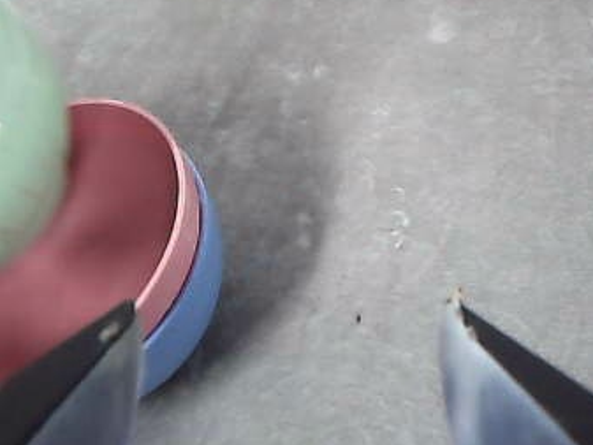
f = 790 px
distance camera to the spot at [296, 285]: 40.7 cm
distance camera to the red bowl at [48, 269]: 42.6 cm
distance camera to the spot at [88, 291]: 42.3 cm
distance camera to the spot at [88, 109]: 38.7 cm
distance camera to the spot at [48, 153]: 31.7 cm
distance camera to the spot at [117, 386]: 11.4 cm
